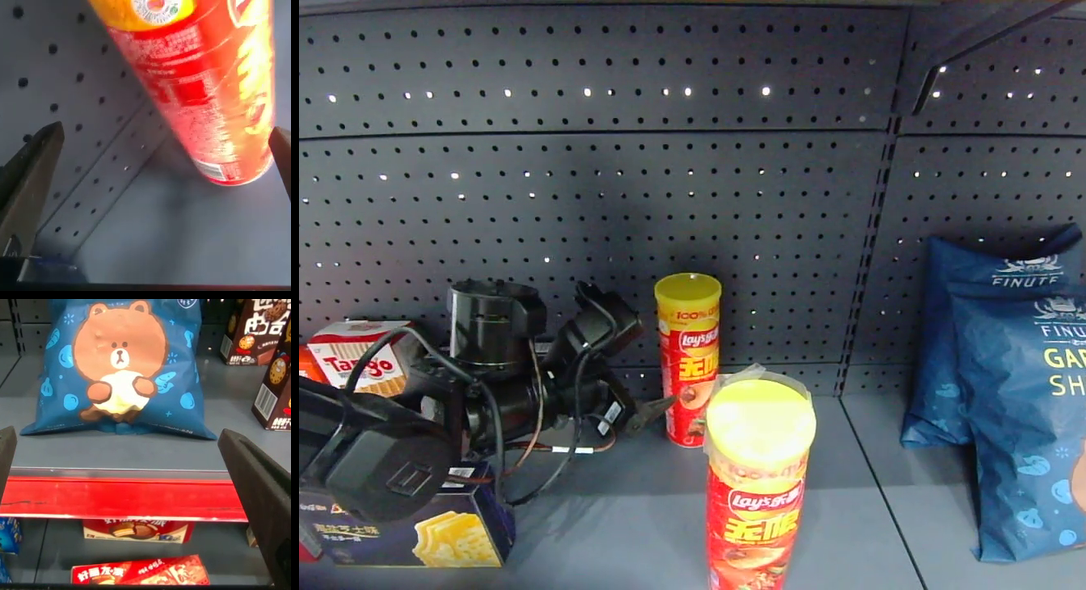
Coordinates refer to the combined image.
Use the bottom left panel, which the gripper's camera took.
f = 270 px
In this image, the depth of the red price rail at column 118, row 497 is roughly 24 cm.
Comparing pixel column 56, row 537 and pixel column 187, row 421, the more distant object is pixel column 56, row 537.
The depth at pixel column 84, row 506 is 24 cm.
Looking at pixel column 153, row 574 and pixel column 226, row 513, the camera sits closer to pixel column 226, row 513.
